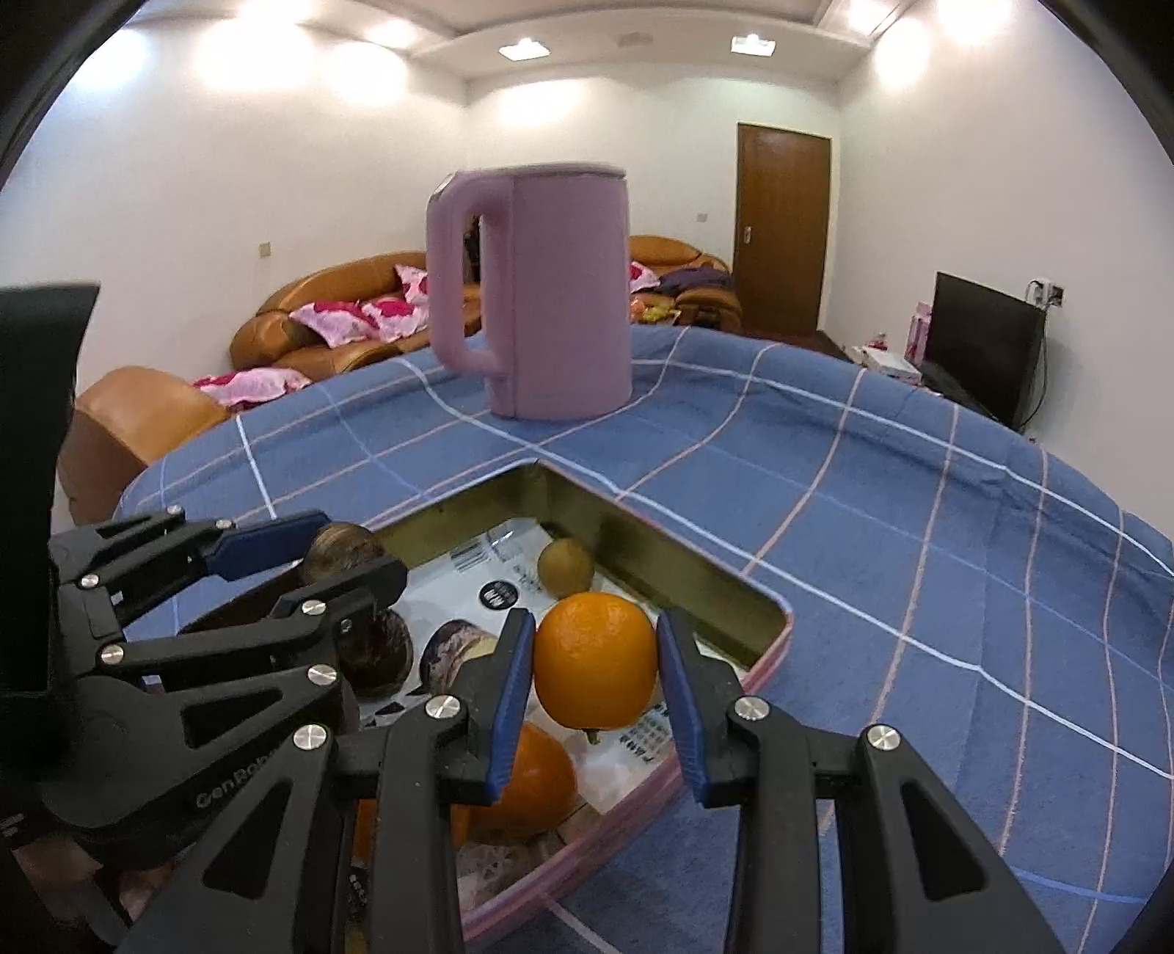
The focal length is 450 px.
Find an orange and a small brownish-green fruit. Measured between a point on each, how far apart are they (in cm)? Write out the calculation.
Orange: pixel (595, 661), depth ≈ 10.6 cm
Small brownish-green fruit: pixel (566, 567), depth ≈ 19.5 cm
Offset across the image ≈ 1.6 cm
Depth offset = 19.5 - 10.6 = 8.9 cm
Total distance = √(offset across the image² + depth offset²) = √(1.6² + 8.9²) = 9.0 cm
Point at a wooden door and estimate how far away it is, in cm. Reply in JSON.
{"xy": [782, 228], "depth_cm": 329.1}
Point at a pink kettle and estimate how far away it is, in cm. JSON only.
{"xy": [547, 290], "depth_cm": 31.6}
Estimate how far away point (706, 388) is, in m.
0.39
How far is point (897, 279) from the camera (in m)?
2.08
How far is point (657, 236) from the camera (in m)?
3.46
